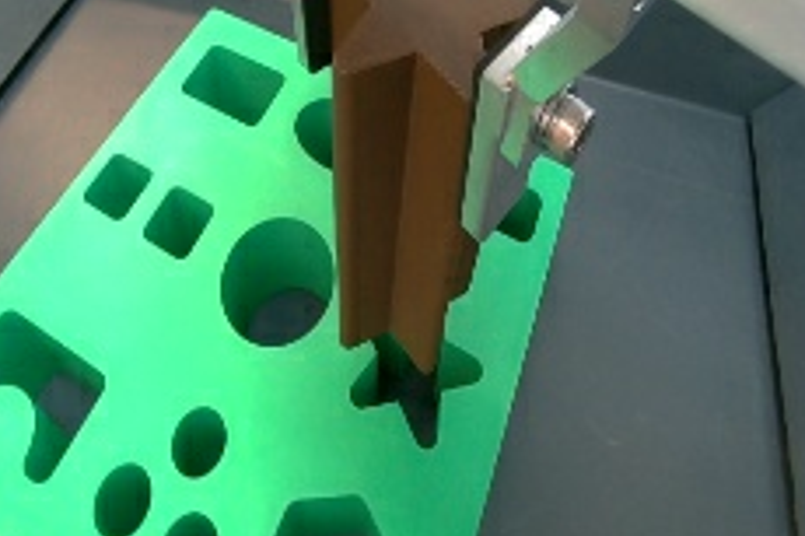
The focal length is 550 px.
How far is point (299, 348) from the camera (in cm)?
23.7
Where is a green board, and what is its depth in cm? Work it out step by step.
Pixel: (124, 408)
Endpoints: (14, 261), (488, 477)
Size in the image = √((488 − 14)² + (477 − 261)²) = 521 px
Real size ≈ 22.8 cm
Distance from the camera = focal length × real size / size in the image = 550 × 22.8 / 521 = 24.1 cm
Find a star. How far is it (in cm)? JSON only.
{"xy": [411, 36], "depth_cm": 13.1}
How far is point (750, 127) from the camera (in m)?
0.365
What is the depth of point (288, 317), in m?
0.298
